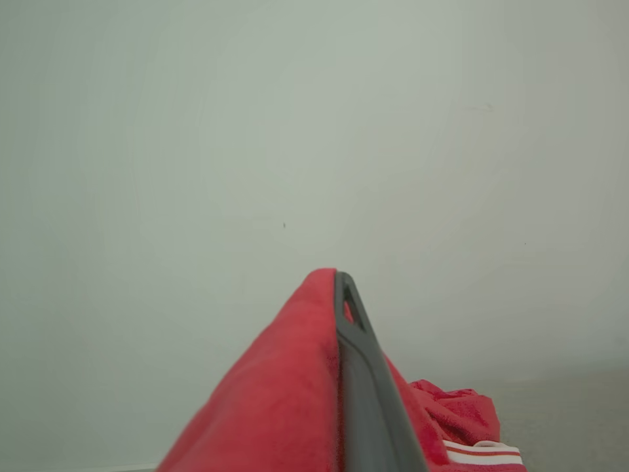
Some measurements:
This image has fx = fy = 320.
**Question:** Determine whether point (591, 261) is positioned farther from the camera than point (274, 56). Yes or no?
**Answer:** yes

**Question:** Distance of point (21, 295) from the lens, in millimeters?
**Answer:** 630

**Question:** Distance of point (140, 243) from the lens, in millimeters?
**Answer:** 640

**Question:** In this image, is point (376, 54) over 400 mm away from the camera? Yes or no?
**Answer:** yes

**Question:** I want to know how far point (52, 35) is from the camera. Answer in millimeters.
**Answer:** 586

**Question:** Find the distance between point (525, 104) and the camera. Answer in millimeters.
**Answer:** 665

